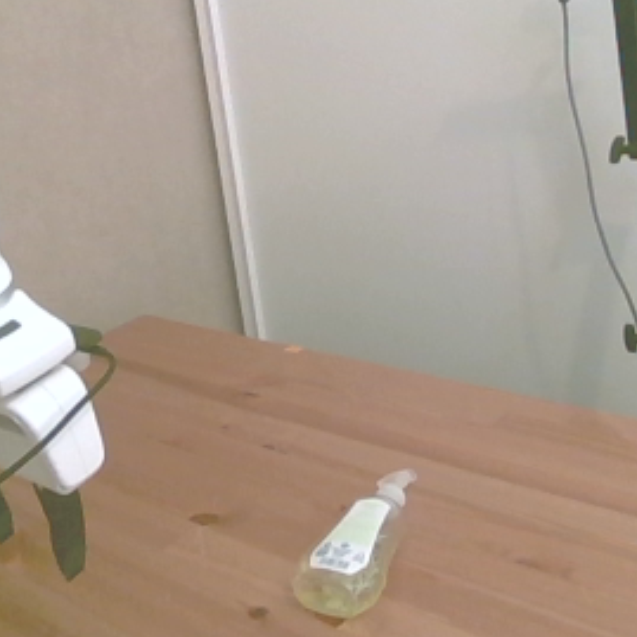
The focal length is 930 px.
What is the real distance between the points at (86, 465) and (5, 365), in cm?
8.8
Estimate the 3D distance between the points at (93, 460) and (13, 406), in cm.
6.7
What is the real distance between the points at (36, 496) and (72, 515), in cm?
3.0
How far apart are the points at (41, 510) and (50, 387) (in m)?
0.112
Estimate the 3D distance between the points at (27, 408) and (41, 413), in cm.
1.0
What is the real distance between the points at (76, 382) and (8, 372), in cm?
5.0
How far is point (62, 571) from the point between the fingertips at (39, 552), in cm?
4.8
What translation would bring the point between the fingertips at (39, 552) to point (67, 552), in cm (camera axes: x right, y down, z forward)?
3.2, -1.6, -4.4
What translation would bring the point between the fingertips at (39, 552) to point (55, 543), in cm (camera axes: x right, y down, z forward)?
2.5, -2.5, -5.0
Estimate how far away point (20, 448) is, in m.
0.620
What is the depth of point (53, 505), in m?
0.643
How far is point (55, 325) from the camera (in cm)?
61.5
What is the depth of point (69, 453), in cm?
60.0
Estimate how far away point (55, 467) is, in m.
0.595
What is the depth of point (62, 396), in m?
0.600
